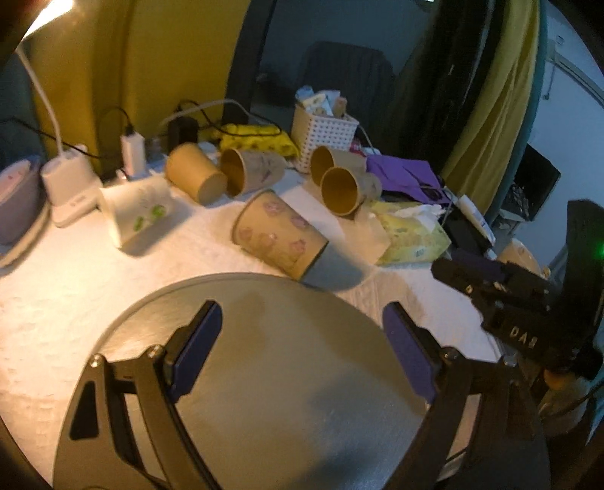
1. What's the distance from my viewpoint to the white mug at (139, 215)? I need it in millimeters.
It's roughly 209 millimeters from the lens.
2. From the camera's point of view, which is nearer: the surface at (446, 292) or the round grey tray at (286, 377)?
The round grey tray at (286, 377), it seems.
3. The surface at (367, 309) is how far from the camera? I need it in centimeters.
24.0 centimeters, roughly.
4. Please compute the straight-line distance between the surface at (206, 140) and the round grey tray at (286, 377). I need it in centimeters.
Just about 40.4 centimeters.
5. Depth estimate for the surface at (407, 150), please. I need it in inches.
Roughly 36.1 inches.
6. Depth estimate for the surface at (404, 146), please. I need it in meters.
I'd estimate 0.929 meters.
